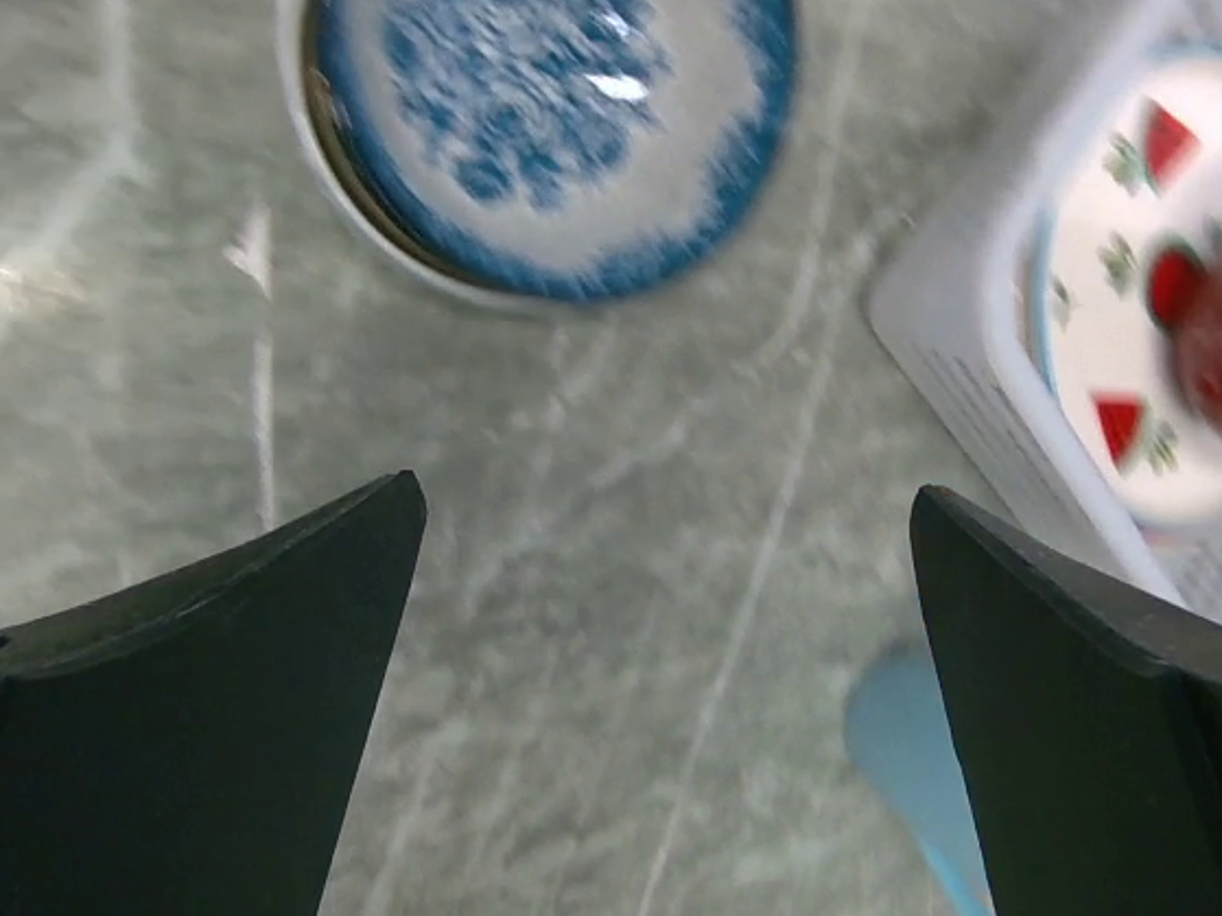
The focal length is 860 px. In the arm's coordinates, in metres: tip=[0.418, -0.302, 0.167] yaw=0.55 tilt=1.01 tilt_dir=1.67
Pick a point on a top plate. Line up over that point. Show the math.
Top plate: at (1203, 160)
Going straight down, the gripper lands at: (415, 446)
Gap right in the image ~ 0.313 m
Gap up in the image ~ 0.122 m
Image right, in the arm's axes = (cos(yaw), sin(yaw)) = (cos(0.55), sin(0.55)) = (0.853, 0.523)
Image up, in the arm's axes = (-sin(yaw), cos(yaw)) = (-0.523, 0.853)
Move = gap right * image right + gap up * image up = 0.313 * (0.853, 0.523) + 0.122 * (-0.523, 0.853) = (0.203, 0.268) m
Goal = tip + move = (0.418, -0.302) + (0.203, 0.268) = (0.621, -0.034) m
Length of the move = sqrt(0.203**2 + 0.268**2) = 0.336 m
Lined up to begin with (within 0.02 m)? 0.336 >= 0.02, so no
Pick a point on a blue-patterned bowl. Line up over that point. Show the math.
Blue-patterned bowl: at (556, 47)
Going straight down, the gripper lands at: (415, 446)
Gap right in the image ~ 0.021 m
Gap up in the image ~ 0.113 m
Image right, in the arm's axes = (cos(yaw), sin(yaw)) = (cos(0.55), sin(0.55)) = (0.853, 0.523)
Image up, in the arm's axes = (-sin(yaw), cos(yaw)) = (-0.523, 0.853)
Move = gap right * image right + gap up * image up = 0.021 * (0.853, 0.523) + 0.113 * (-0.523, 0.853) = (-0.041, 0.107) m
Goal = tip + move = (0.418, -0.302) + (-0.041, 0.107) = (0.377, -0.195) m
Length of the move = sqrt((-0.041)**2 + 0.107**2) = 0.115 m
Lined up to begin with (within 0.02 m)? 0.115 >= 0.02, so no
